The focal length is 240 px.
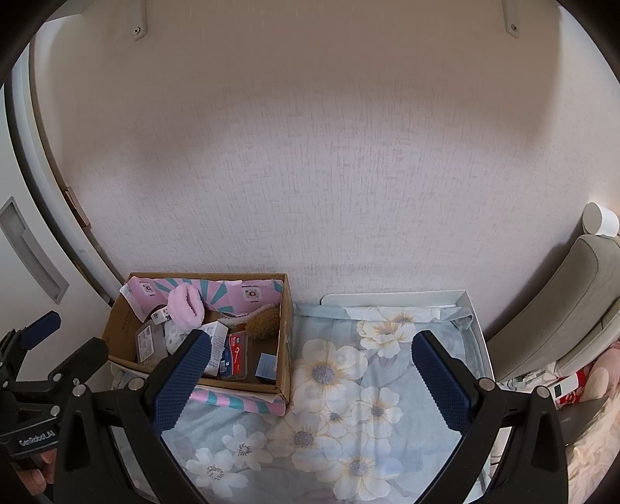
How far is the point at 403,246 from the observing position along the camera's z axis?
31.2cm

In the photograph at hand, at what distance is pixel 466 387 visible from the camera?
0.180 feet

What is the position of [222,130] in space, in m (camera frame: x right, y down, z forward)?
(-0.093, -0.137, 0.208)

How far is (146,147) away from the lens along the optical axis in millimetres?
212

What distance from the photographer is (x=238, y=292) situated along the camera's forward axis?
0.372m

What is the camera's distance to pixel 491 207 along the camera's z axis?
24.9 centimetres

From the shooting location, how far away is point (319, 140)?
0.711 ft

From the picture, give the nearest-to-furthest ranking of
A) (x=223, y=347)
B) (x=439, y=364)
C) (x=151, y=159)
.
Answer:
(x=439, y=364) → (x=151, y=159) → (x=223, y=347)

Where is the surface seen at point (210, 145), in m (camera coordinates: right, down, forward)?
(-0.110, -0.127, 0.220)

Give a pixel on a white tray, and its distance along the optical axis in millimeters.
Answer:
(471, 310), 338 millimeters

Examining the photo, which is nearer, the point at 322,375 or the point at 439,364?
the point at 439,364

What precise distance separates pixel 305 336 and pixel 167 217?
0.286 metres

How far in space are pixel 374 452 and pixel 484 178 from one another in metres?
0.390

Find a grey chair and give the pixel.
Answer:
[562, 302]

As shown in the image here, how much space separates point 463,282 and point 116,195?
592 mm

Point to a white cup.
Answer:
(601, 225)

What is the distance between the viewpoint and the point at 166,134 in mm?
205

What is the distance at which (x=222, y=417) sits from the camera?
11.01 inches

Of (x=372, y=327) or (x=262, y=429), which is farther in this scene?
(x=372, y=327)

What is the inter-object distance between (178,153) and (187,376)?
0.249m

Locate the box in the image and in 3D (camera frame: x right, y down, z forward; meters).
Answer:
(285, 330), at (-0.033, 0.086, 0.287)
